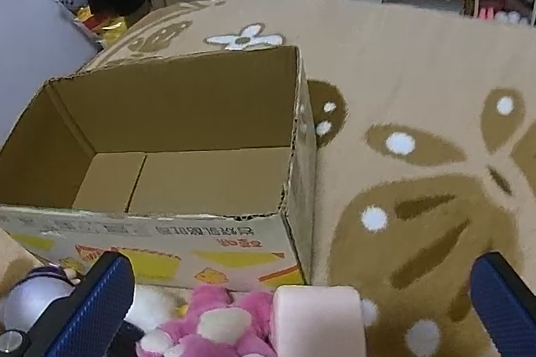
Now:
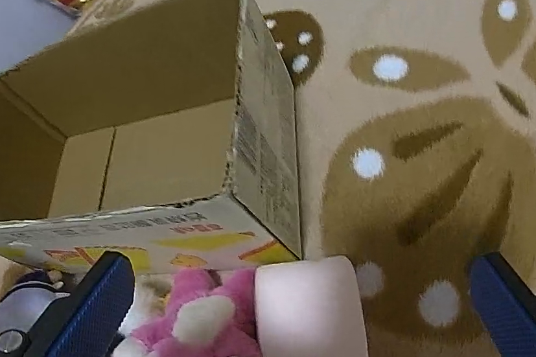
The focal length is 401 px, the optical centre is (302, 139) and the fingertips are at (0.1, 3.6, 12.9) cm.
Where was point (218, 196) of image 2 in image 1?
[273, 215]
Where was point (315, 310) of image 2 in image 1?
[326, 324]
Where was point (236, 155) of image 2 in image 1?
[289, 186]
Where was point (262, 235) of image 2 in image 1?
[290, 259]
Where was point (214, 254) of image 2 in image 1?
[238, 272]
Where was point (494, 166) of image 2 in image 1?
[478, 234]
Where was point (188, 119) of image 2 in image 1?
[227, 158]
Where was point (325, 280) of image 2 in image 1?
[337, 302]
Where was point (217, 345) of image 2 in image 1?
[239, 345]
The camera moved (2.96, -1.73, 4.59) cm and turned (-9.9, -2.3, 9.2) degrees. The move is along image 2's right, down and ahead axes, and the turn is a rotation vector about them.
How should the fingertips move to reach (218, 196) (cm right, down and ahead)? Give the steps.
In image 1: (273, 215)
Lens distortion: small
Corrected for the turn = (273, 215) rotated by (9.9, 2.3, -9.2) degrees = (296, 147)
Parallax in x = 296 - 218 = 78 px
Pixels from centre = 296 - 302 = -6 px
Depth = (focal length × move right - pixels from centre × move ahead) / parallax = (401 × 2.96 - (-6) × 4.59) / 78 = (1186.96 - (-27.54)) / 78 = 1214.5 / 78 = 15.6 cm
Right of the camera = (x - centre x) × depth / focal length = (218 - 302) × 15.6 / 401 = -3.3 cm
Down from the camera = (y - centre y) × depth / focal length = (196 - 139) × 15.6 / 401 = 2.2 cm
From the fingertips = (right, down, depth) - fingertips = (-3.3, 2.2, 15.6) - (0.1, 3.6, 12.9) = (-3.4, -1.4, 2.7) cm
Between the fingers? no
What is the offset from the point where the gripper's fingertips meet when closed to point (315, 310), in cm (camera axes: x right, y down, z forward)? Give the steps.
In image 1: (326, 324)
Lens distortion: too large to triangulate
Depth by eye ≈ 17.7 cm
Right of the camera ≈ 0.6 cm
Down from the camera ≈ 8.0 cm
From the fingertips = (right, down, depth) - fingertips = (0.6, 8.0, 17.7) - (0.1, 3.6, 12.9) = (0.5, 4.4, 4.8) cm
Between the fingers? no
